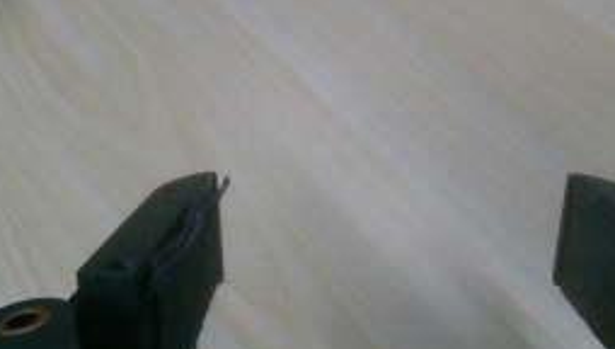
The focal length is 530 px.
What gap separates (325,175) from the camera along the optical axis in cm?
14.8

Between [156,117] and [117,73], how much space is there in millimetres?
24

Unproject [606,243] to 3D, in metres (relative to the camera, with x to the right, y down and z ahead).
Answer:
(0.048, 0.011, 0.081)

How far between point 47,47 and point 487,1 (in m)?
0.151

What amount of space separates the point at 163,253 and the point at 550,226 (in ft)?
0.333

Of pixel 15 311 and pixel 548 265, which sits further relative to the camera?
pixel 548 265

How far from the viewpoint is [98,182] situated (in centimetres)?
15.8

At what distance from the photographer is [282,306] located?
0.435 ft

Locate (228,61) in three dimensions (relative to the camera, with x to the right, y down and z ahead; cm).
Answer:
(-2.5, -3.7, 17.3)

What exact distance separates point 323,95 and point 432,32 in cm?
4.2

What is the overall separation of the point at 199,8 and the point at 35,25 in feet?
0.196

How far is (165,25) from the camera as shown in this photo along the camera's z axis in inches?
7.24

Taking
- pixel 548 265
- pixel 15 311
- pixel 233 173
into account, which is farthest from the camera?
pixel 233 173

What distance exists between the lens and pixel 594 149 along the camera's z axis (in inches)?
5.52

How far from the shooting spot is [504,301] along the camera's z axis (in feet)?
0.411

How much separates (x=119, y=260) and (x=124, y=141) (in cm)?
10.2

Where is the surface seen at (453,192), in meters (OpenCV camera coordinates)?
(0.040, 0.005, 0.140)

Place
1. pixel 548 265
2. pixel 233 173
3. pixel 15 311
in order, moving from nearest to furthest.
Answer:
pixel 15 311, pixel 548 265, pixel 233 173

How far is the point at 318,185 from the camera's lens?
0.482ft

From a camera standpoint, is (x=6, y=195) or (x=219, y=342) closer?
(x=219, y=342)

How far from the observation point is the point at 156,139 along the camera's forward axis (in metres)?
0.162

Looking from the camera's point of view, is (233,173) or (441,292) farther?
(233,173)

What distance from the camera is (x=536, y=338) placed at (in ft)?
0.395
